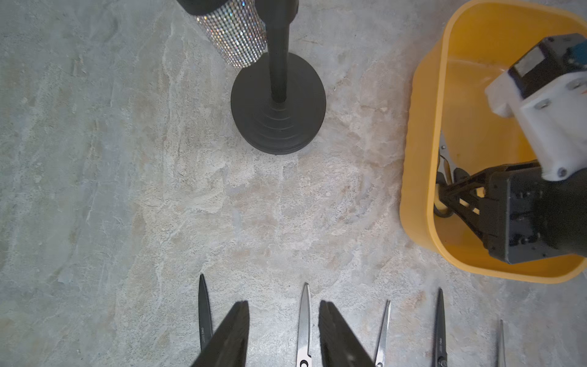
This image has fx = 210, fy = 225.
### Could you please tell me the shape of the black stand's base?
Round and flat

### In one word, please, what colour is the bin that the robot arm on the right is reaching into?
Yellow

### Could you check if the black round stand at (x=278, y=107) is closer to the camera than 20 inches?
Yes

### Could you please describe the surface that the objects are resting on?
The objects are resting on a grey, mottled surface that looks like stone or concrete.

